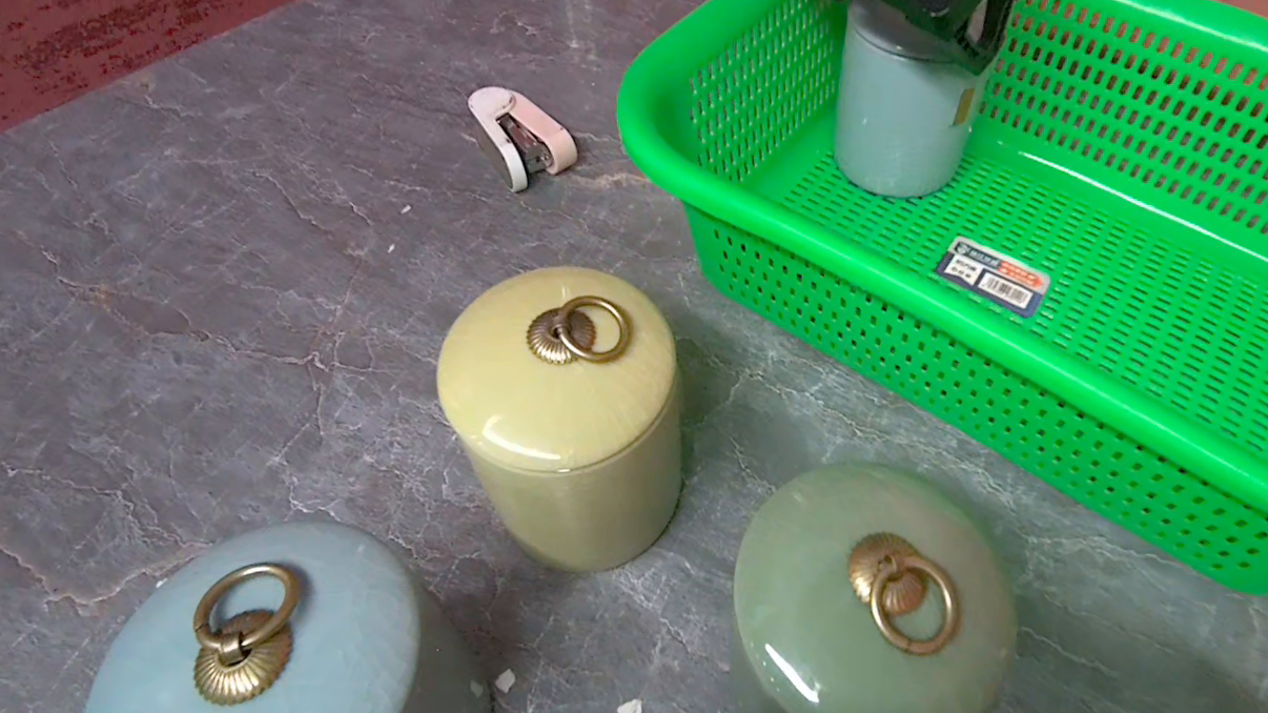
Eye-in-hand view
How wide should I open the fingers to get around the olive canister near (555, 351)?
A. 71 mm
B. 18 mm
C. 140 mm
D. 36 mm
A.

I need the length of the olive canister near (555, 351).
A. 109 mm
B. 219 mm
A.

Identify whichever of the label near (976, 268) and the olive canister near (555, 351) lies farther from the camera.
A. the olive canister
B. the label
B.

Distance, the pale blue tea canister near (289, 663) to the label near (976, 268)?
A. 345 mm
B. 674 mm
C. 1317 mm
A.

